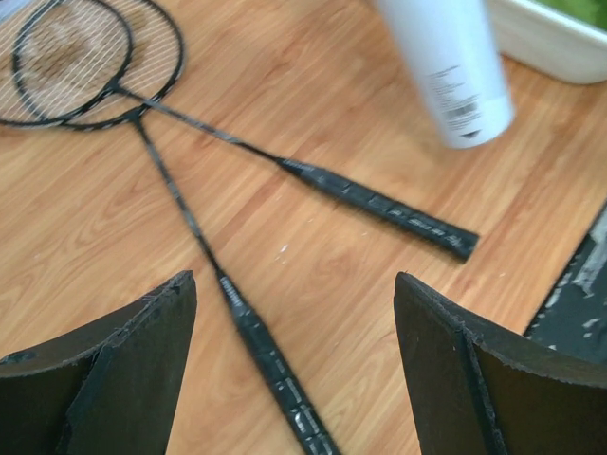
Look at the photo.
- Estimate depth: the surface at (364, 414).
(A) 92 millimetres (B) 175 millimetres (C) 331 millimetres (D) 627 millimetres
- C
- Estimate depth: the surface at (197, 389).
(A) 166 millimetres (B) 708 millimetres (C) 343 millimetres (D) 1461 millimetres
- C
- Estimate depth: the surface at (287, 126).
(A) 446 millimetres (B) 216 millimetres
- A
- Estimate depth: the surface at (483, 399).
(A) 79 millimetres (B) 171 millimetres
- A
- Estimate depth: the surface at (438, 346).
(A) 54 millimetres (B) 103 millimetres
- B
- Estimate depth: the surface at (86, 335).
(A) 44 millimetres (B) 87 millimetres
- B
